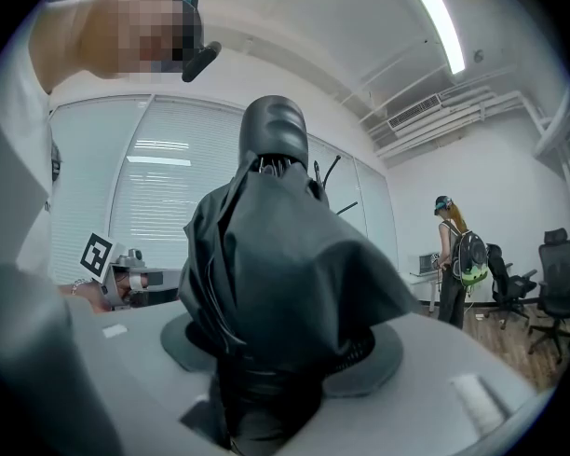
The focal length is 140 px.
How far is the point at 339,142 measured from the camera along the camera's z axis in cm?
159.9

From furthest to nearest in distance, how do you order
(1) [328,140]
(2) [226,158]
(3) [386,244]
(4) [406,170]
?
(4) [406,170], (3) [386,244], (1) [328,140], (2) [226,158]

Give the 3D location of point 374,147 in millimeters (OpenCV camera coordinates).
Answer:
(1805, -1601, 2317)

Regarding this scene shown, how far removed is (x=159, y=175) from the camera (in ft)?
2.276

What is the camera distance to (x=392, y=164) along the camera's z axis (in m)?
2.396

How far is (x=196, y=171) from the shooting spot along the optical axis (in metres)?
0.815

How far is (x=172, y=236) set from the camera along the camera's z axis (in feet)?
2.339

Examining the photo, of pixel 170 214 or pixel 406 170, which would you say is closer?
pixel 170 214

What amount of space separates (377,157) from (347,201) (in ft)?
5.689

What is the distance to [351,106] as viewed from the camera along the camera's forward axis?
6.490ft

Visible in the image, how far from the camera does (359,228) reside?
1486 mm

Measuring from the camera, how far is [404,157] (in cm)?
221.1

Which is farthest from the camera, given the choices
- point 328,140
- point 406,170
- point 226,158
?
point 406,170

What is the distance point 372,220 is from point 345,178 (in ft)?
2.164

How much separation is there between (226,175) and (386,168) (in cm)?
307.1

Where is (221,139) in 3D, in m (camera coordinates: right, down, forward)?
(-0.490, -0.683, 0.921)

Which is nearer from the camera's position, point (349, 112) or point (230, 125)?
point (230, 125)

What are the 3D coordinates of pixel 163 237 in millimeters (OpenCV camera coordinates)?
(-726, 58, 685)

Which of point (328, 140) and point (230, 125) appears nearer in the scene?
point (230, 125)

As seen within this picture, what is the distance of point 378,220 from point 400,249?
3.057ft

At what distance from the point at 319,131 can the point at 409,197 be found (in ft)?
6.953

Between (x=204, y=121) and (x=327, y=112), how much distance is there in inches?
66.65

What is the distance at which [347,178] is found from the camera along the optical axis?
1.566 m
